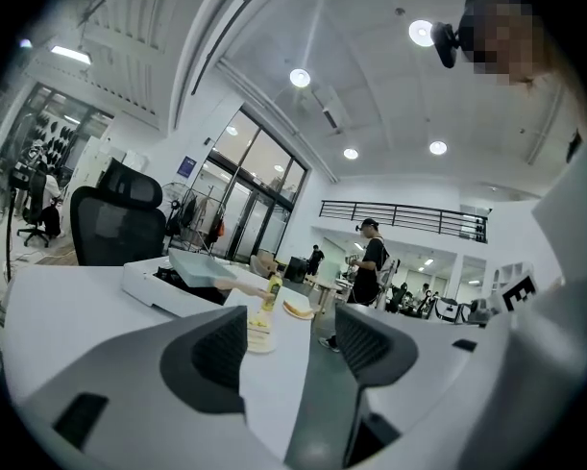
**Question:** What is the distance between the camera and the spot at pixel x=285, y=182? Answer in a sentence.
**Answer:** From the viewpoint of this photo, the spot at pixel x=285, y=182 is 5.28 m away.

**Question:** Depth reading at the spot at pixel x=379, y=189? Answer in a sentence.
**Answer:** The spot at pixel x=379, y=189 sits 5.04 m from the camera.

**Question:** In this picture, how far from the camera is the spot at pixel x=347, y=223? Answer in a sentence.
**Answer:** Measured from the camera, the spot at pixel x=347, y=223 is 5.36 m away.

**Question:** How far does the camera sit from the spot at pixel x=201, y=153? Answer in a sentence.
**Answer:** Looking through the camera, the spot at pixel x=201, y=153 is about 2.84 m away.

